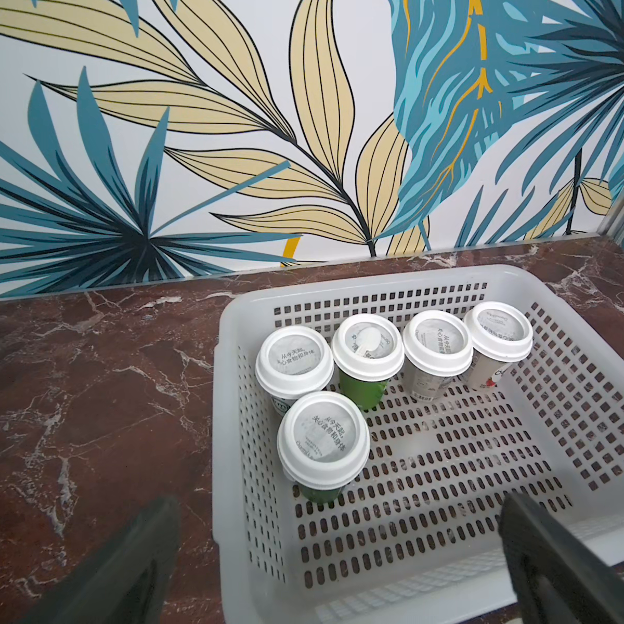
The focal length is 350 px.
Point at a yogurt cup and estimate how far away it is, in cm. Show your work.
Position in the image: (323, 436)
Opposite edges: (289, 478), (357, 406)
Size in the image = sqrt((357 - 289)**2 + (478 - 406)**2) = 99 px
True size ~ 7.2 cm
Distance = focal length * true size / size in the image = 350 * 7.2 / 99 = 25.5 cm
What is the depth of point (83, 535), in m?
0.286
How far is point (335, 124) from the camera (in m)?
0.476
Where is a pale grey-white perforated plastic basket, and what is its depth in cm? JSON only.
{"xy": [573, 436], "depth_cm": 34.6}
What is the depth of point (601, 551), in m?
0.211
